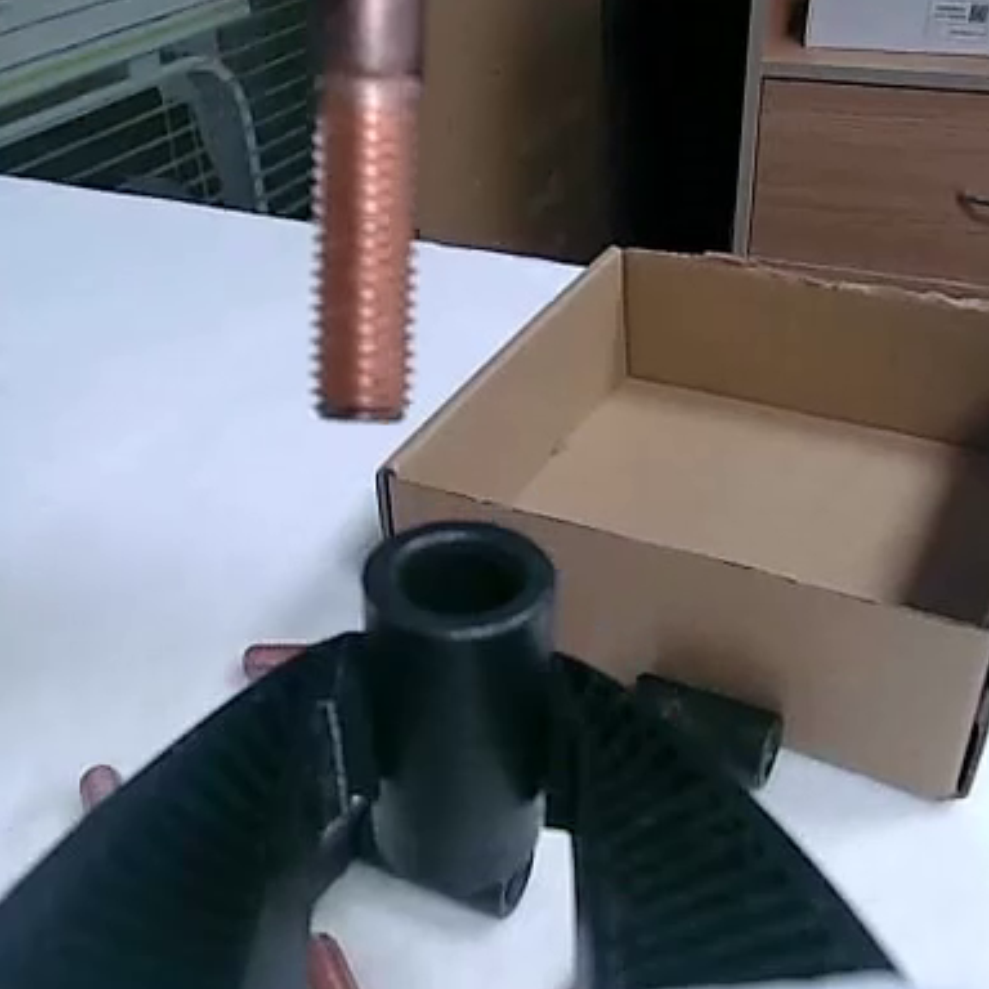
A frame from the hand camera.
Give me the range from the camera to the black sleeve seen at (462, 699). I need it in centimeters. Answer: approximately 12.1 cm
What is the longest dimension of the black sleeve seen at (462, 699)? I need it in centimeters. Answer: approximately 4.5 cm
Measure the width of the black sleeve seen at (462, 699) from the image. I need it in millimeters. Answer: approximately 20 mm
